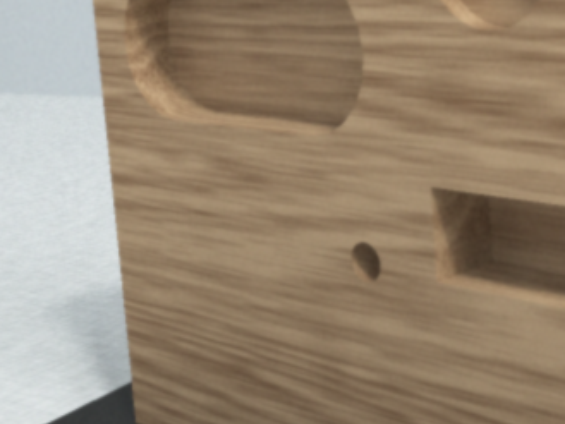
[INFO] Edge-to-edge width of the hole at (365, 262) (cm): 1 cm
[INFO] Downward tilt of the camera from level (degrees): 13°
